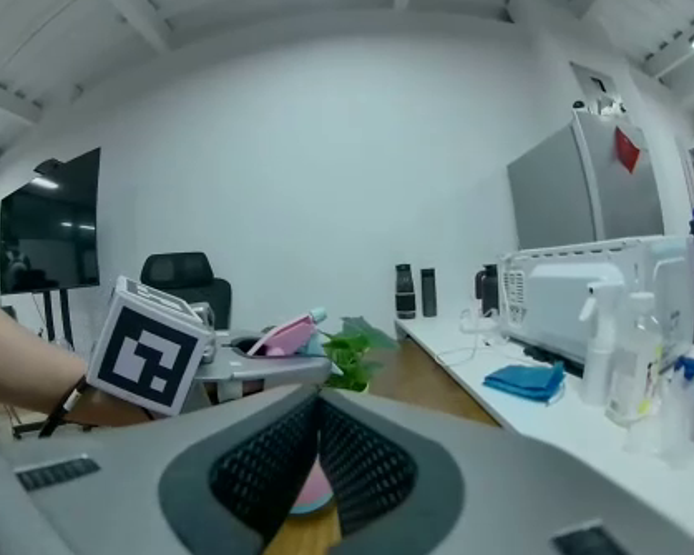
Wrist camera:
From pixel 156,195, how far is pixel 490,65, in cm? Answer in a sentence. Going straight from pixel 156,195 to pixel 490,65 covers 219.4 centimetres.
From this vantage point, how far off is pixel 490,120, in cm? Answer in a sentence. The distance from the camera to pixel 490,120 is 118.3 centimetres.
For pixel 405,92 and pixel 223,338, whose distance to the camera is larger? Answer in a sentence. Of pixel 405,92 and pixel 223,338, the more distant from the viewpoint is pixel 405,92.
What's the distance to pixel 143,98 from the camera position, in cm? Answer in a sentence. From the lens, pixel 143,98 is about 113.4 centimetres away.
